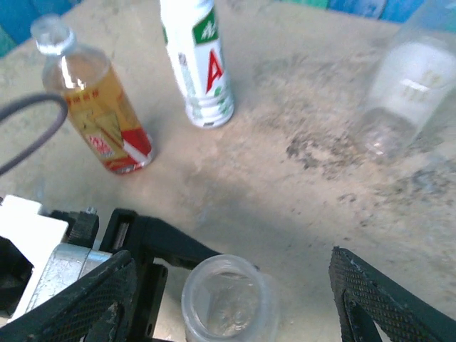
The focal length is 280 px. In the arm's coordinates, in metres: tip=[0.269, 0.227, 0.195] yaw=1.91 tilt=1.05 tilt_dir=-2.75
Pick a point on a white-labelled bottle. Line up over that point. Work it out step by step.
White-labelled bottle: at (189, 21)
Where the gripper would land: (254, 316)
Error right in the image: about -0.044 m
Error up in the image: about 0.233 m
Image right, in the arm's axes = (cos(yaw), sin(yaw)) = (cos(1.91), sin(1.91)) = (-0.333, 0.943)
Image up, in the arm's axes = (-sin(yaw), cos(yaw)) = (-0.943, -0.333)
Move = error right * image right + error up * image up = -0.044 * (-0.333, 0.943) + 0.233 * (-0.943, -0.333) = (-0.205, -0.119) m
Target = tip + move = (0.269, 0.227) + (-0.205, -0.119) = (0.064, 0.108) m
Distance to move = sqrt((-0.205)^2 + (-0.119)^2) = 0.237 m
Lined up to begin with (within 0.02 m)? 0.237 >= 0.02, so no
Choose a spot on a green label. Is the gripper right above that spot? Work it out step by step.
Green label: at (204, 30)
Where the gripper would land: (254, 316)
Error right in the image: about -0.032 m
Error up in the image: about 0.237 m
Image right, in the arm's axes = (cos(yaw), sin(yaw)) = (cos(1.91), sin(1.91)) = (-0.333, 0.943)
Image up, in the arm's axes = (-sin(yaw), cos(yaw)) = (-0.943, -0.333)
Move = error right * image right + error up * image up = -0.032 * (-0.333, 0.943) + 0.237 * (-0.943, -0.333) = (-0.213, -0.109) m
Target = tip + move = (0.269, 0.227) + (-0.213, -0.109) = (0.056, 0.118) m
Distance to move = sqrt((-0.213)^2 + (-0.109)^2) = 0.239 m
Lined up (within 0.02 m)? 0.239 >= 0.02, so no
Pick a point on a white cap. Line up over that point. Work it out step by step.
White cap: at (54, 37)
Where the gripper would land: (254, 316)
Error right in the image: about -0.150 m
Error up in the image: about 0.192 m
Image right, in the arm's axes = (cos(yaw), sin(yaw)) = (cos(1.91), sin(1.91)) = (-0.333, 0.943)
Image up, in the arm's axes = (-sin(yaw), cos(yaw)) = (-0.943, -0.333)
Move = error right * image right + error up * image up = -0.150 * (-0.333, 0.943) + 0.192 * (-0.943, -0.333) = (-0.131, -0.205) m
Target = tip + move = (0.269, 0.227) + (-0.131, -0.205) = (0.138, 0.022) m
Distance to move = sqrt((-0.131)^2 + (-0.205)^2) = 0.243 m
Lined up to begin with (within 0.02 m)? 0.243 >= 0.02, so no
